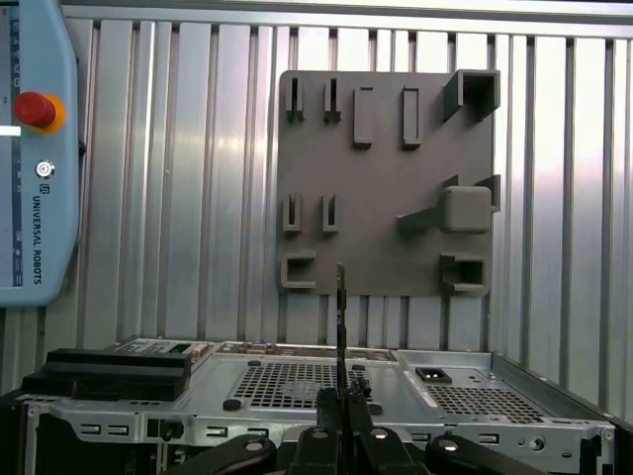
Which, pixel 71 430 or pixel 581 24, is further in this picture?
pixel 581 24

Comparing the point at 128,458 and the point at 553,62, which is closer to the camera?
the point at 128,458

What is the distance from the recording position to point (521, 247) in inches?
14.99

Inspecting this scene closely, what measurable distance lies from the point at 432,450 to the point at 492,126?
0.351 meters

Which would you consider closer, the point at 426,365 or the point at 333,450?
the point at 333,450

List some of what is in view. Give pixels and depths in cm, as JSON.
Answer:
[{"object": "teach pendant", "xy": [30, 148], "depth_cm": 34.6}, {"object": "grey plate", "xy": [386, 178], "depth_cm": 37.7}]

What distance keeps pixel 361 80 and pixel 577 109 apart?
217 mm

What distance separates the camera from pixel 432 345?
37.9 centimetres

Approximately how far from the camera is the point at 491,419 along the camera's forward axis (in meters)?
0.218

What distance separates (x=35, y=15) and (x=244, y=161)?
0.225 meters

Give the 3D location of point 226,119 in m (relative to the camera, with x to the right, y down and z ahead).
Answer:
(-0.087, -0.121, 0.383)

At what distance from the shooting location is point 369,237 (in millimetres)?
377

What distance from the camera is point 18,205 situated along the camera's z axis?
0.349m

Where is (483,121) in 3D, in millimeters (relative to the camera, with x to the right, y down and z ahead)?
(164, -119, 380)

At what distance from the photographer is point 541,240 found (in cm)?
38.1

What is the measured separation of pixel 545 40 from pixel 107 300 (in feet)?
1.654

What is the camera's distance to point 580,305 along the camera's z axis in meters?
0.379

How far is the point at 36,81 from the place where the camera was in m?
0.347
